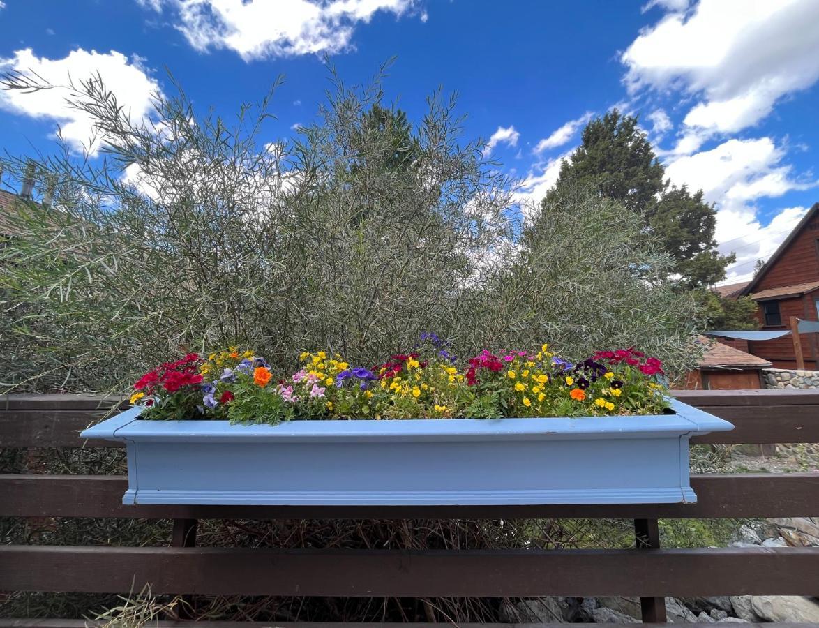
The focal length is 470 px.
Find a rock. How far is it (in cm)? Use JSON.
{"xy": [541, 610], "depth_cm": 205.1}
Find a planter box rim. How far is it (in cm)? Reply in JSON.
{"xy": [409, 429], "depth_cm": 127.0}
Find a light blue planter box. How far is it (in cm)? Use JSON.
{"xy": [410, 458], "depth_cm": 130.1}
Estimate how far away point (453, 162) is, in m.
2.391
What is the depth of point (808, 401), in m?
1.506
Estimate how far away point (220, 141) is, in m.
1.722
